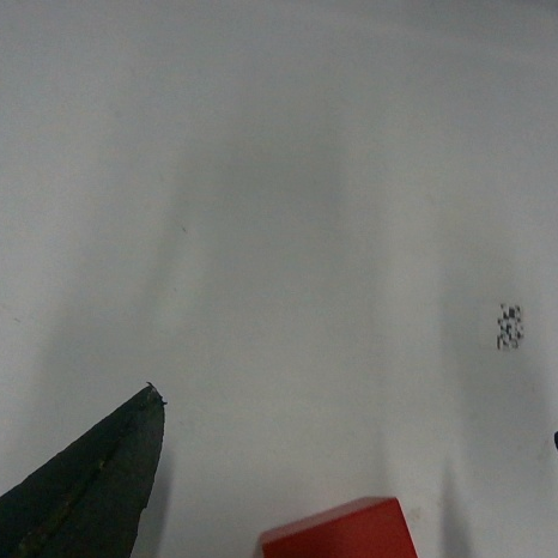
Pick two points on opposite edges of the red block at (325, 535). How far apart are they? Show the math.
True size ≈ 4.3 cm
Opposite edges: (260, 535), (410, 535)
Size in pixels = 410 − 260 = 150 px
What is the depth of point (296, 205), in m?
0.189
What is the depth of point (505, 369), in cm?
17.4
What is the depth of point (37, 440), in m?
0.141
